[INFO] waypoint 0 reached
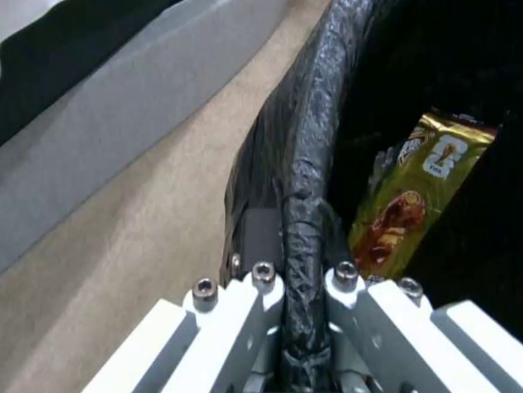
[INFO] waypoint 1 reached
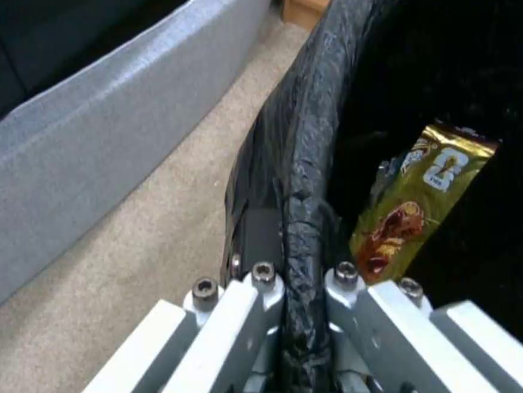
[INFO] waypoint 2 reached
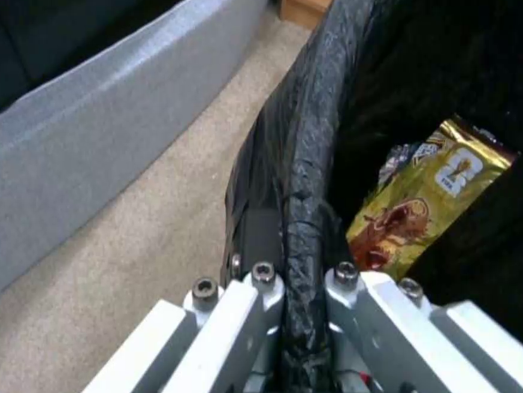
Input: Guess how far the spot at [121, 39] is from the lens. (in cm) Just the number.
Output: 43.7
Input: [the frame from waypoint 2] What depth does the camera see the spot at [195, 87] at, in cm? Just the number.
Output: 58.3
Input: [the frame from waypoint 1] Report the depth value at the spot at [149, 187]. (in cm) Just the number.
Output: 54.0
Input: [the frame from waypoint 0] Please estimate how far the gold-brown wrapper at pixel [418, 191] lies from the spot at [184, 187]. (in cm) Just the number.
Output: 44.4
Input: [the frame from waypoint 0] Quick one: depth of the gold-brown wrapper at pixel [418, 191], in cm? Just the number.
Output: 24.0
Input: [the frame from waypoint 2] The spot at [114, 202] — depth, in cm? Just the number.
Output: 52.0
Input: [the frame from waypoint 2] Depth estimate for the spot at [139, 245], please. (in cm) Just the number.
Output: 48.8
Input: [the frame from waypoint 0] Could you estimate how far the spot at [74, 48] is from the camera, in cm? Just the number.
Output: 37.6
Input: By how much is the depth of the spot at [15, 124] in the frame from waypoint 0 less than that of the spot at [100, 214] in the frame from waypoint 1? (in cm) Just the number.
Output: 14.5
